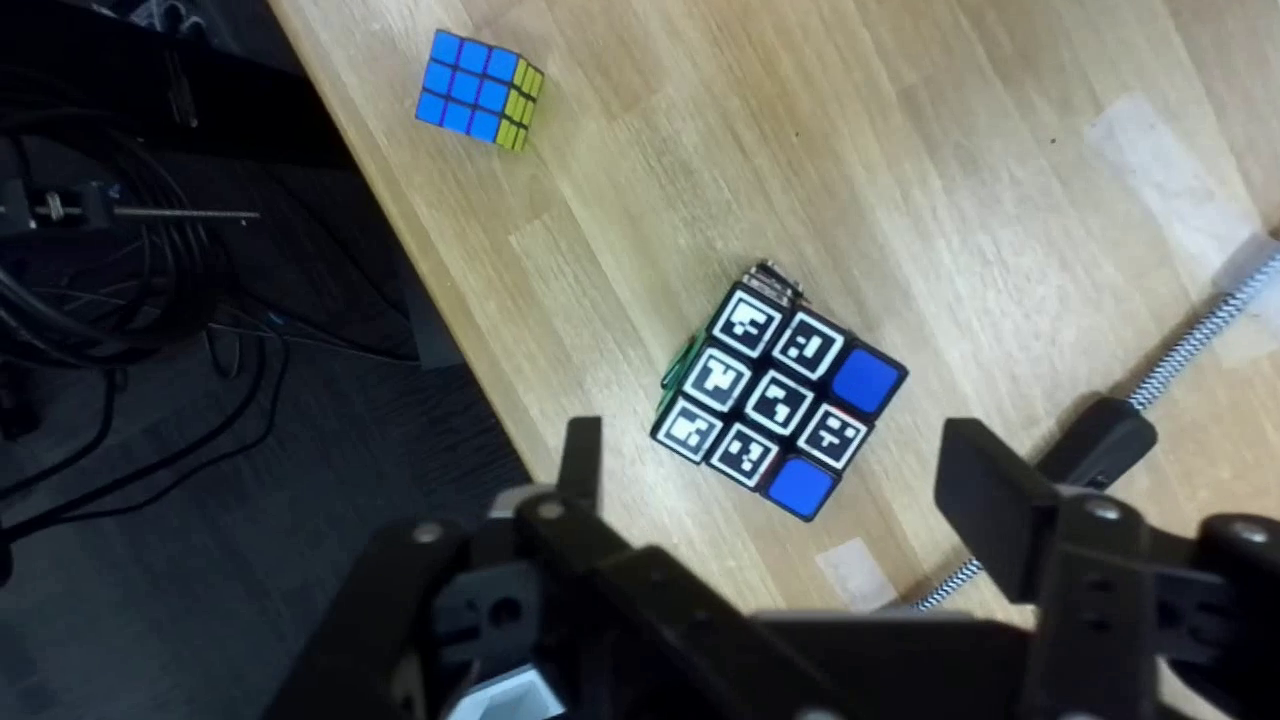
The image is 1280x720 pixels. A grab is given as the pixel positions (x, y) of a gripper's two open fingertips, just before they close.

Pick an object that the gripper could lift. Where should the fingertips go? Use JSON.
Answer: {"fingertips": [[670, 319], [882, 434]]}

